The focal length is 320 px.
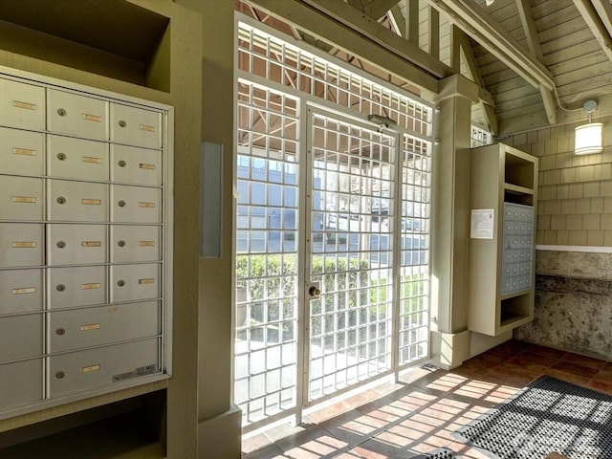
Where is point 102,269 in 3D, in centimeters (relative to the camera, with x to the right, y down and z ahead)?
(-69, 13, 108)

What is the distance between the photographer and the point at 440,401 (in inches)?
97.9

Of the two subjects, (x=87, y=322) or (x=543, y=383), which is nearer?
(x=87, y=322)

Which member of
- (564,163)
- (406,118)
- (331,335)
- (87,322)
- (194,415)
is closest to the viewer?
(87,322)

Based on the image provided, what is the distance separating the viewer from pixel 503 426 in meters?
2.13

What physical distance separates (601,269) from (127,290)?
14.0 feet

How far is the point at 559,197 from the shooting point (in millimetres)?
3553

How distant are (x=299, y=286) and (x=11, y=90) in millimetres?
1697

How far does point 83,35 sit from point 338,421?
258cm

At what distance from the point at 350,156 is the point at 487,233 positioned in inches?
62.9

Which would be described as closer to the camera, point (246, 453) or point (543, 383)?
point (246, 453)

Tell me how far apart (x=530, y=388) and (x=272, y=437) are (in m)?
2.18

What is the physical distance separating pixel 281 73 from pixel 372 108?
894 mm

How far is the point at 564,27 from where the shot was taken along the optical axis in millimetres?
3186

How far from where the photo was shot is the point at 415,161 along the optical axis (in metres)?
3.03

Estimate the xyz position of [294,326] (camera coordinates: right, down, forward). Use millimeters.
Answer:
(-82, 666, 2186)

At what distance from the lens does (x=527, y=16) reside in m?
3.18

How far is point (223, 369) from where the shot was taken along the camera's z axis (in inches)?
67.7

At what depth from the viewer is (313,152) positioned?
2.25 m

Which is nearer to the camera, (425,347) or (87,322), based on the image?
(87,322)

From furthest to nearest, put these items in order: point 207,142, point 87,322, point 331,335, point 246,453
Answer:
point 331,335 → point 246,453 → point 207,142 → point 87,322

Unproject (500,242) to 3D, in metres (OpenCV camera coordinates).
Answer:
(1.84, 0.12, 3.01)

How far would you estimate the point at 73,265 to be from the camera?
103cm
